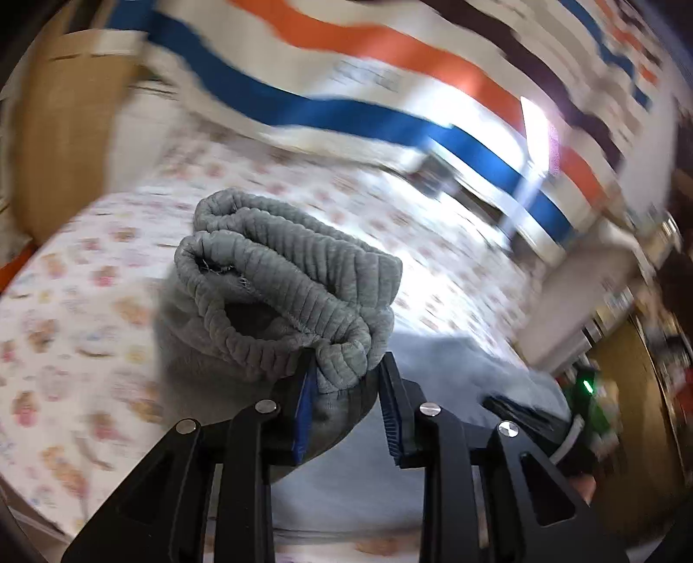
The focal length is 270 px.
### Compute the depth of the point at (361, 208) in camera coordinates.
19.4 inches

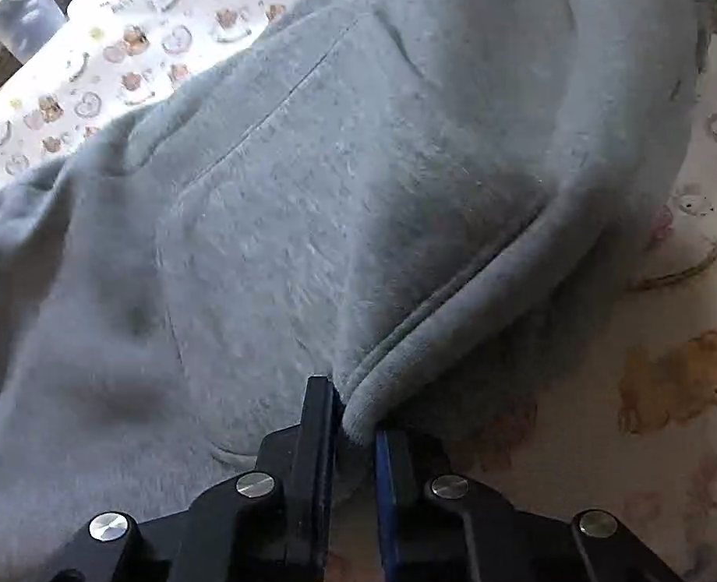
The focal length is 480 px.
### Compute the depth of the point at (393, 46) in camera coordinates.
5.7 inches

